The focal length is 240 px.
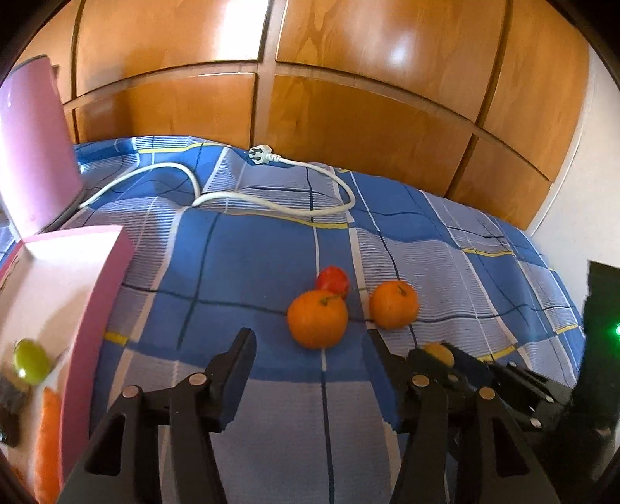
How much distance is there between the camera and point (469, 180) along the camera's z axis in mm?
386

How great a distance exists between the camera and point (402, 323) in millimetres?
165

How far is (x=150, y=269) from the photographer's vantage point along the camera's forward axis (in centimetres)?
16.8

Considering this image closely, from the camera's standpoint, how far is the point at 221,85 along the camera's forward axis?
0.256 m

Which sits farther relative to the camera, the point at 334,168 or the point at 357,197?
the point at 334,168

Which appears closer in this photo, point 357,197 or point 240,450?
point 240,450

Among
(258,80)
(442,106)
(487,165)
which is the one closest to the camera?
(258,80)

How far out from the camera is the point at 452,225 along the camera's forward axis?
31.9cm

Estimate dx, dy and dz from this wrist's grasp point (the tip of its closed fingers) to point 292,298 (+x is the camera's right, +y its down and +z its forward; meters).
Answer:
(-0.011, -0.013, 0.048)

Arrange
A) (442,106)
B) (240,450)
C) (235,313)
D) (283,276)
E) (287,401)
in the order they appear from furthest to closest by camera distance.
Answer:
1. (442,106)
2. (283,276)
3. (235,313)
4. (287,401)
5. (240,450)

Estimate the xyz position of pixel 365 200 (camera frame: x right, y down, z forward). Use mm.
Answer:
(78, -94, 307)

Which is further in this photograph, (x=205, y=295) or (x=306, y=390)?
(x=205, y=295)

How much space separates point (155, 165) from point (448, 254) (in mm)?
415

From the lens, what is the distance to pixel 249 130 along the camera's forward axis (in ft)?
1.039

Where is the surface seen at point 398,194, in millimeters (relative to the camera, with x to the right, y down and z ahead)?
(137, -115, 330)

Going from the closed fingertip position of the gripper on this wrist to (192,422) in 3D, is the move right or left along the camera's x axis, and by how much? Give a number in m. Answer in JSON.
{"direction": "left", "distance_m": 0.033}

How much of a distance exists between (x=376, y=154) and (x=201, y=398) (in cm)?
40.6

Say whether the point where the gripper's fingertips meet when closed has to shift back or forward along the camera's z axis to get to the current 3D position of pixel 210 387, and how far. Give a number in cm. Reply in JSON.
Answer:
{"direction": "back", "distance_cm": 6.1}

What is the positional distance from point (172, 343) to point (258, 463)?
3.62 inches

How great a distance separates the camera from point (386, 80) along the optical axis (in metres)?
0.262

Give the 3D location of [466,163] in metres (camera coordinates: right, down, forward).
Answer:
(0.315, -0.210, 0.360)

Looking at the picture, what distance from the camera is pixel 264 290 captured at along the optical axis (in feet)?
0.579

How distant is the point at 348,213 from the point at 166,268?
19.6 centimetres

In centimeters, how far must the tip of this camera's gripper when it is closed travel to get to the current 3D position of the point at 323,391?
4.2

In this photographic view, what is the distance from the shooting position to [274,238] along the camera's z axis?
0.209 m

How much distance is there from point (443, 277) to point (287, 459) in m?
0.222

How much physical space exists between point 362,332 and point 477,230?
12.64 inches
